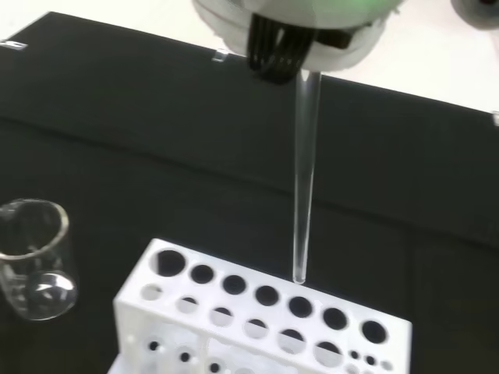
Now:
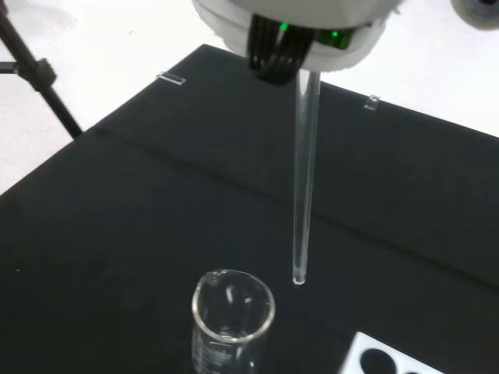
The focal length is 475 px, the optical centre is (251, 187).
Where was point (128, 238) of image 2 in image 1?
out of view
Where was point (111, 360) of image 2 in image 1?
out of view
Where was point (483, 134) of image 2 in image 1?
[322, 77]
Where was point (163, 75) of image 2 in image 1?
[3, 42]
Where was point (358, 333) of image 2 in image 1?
[153, 239]
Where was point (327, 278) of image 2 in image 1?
[158, 210]
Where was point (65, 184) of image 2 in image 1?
out of view
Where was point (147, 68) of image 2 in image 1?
hidden
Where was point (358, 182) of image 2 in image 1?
[199, 126]
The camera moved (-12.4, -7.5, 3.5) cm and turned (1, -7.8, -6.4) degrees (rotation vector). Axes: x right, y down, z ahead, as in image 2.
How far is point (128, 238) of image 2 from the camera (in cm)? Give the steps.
Match in image 1: out of view, so can't triangulate
Depth: about 55.9 cm
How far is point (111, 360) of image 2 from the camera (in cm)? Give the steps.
Match in image 1: out of view, so can't triangulate
Depth: about 44.9 cm
